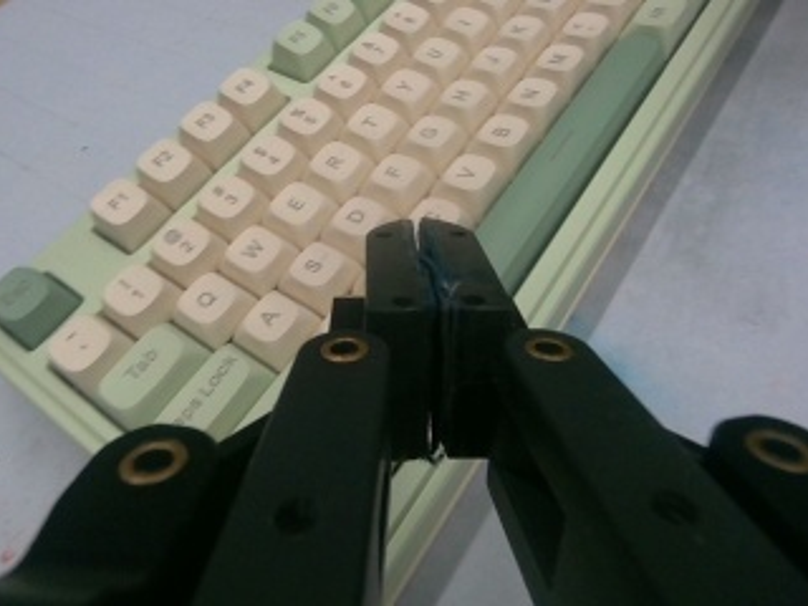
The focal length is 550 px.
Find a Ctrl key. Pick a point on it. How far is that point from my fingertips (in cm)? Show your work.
Where the fingertips would meet: at (411, 280), depth ≈ 10.8 cm
Ctrl key: at (31, 301), depth ≈ 14.8 cm
Forward = object depth - fingertip depth = 14.8 - 10.8 = 4.0 cm
Right of the fingertips ≈ -10.1 cm
Down from the fingertips ≈ 0.4 cm
Straight-line distance = √(forward² + right² + down²) = √(4.0² + (-10.1)² + 0.4²) = 10.9 cm
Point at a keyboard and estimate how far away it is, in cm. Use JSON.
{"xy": [486, 114], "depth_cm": 17.2}
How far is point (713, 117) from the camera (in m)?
0.190
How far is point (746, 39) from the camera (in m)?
0.208
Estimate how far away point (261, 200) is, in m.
0.162
